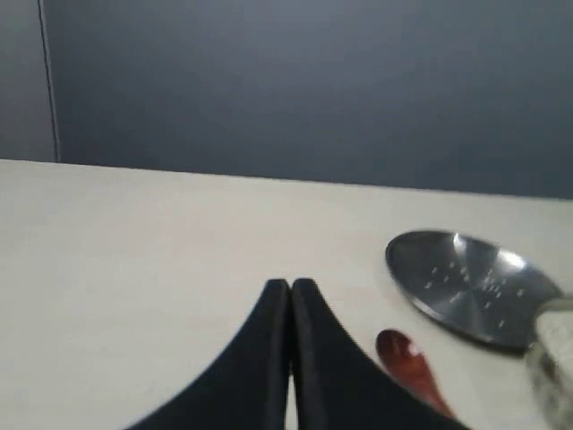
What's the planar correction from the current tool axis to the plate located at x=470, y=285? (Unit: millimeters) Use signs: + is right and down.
[211, 203]
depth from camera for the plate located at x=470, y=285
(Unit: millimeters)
509
